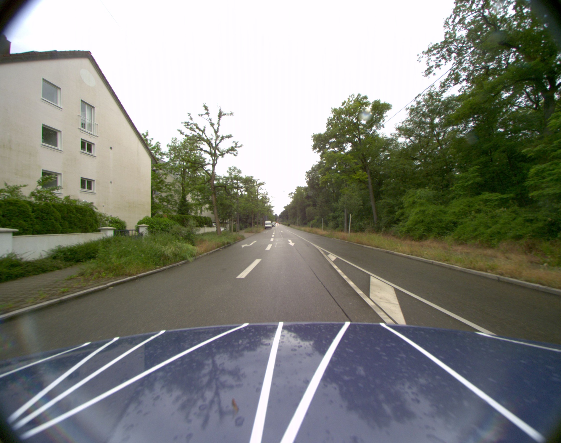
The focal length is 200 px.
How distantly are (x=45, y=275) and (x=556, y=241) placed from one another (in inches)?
789

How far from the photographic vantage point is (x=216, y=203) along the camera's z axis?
651 inches

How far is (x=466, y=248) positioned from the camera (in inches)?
469

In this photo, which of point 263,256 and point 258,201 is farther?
point 258,201

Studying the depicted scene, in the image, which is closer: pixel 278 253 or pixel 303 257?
pixel 303 257

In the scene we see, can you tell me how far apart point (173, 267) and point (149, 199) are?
15.2m

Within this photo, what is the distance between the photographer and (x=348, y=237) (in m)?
16.6

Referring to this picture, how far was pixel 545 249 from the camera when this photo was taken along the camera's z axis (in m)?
9.00

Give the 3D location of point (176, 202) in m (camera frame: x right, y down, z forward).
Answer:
(-14.09, -2.90, 26.45)

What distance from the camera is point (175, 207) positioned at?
1091 inches

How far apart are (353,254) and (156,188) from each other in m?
26.9

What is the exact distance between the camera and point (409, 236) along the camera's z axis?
54.3ft

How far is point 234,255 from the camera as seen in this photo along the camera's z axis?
1052cm

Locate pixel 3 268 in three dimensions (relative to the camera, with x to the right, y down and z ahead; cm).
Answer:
(-790, 127, 559)

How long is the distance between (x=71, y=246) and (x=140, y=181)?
471 inches

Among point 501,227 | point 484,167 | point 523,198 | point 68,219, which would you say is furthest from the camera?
point 484,167

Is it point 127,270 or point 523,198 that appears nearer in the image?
point 127,270

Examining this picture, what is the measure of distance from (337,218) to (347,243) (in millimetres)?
26764

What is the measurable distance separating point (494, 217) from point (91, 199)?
26.4 metres

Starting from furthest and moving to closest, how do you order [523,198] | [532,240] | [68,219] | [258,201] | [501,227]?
1. [258,201]
2. [523,198]
3. [501,227]
4. [532,240]
5. [68,219]

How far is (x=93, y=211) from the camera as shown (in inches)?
381

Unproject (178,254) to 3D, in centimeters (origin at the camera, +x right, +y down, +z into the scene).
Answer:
(-426, 128, 812)

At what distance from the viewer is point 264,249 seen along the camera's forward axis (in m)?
12.8
